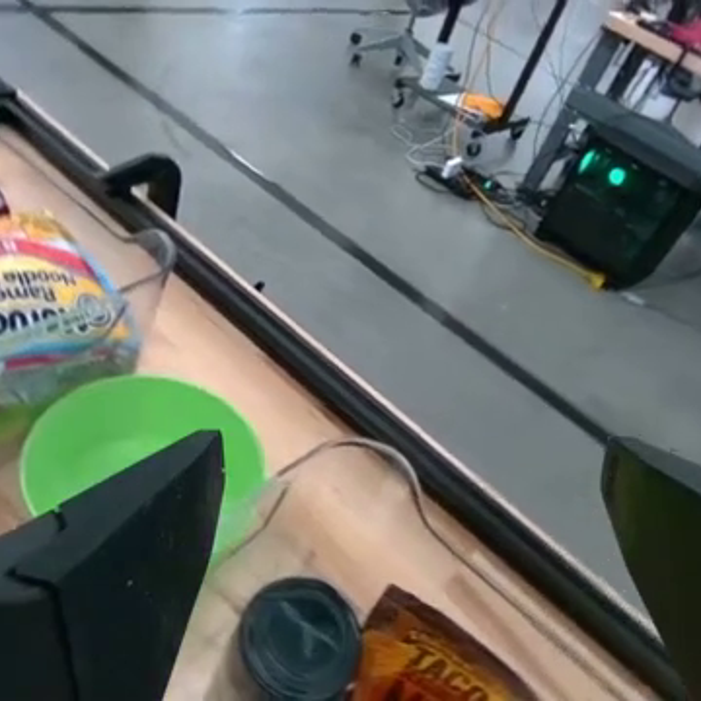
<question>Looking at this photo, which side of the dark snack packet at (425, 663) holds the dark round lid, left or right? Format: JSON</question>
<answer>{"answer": "left"}</answer>
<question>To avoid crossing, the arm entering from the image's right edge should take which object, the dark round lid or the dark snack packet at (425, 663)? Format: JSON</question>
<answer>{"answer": "the dark snack packet"}</answer>
